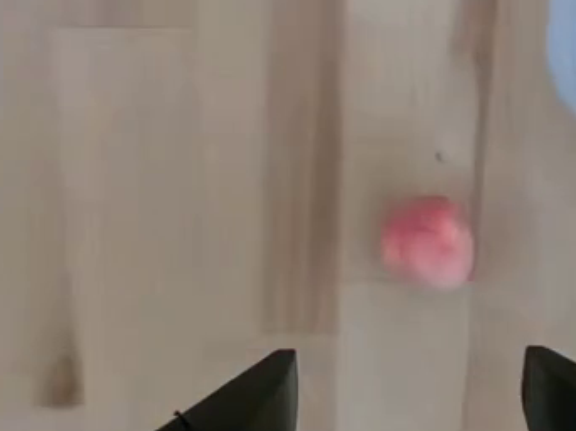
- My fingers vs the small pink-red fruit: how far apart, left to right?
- 0.9 centimeters right
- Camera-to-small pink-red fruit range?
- Approximately 16.1 centimeters
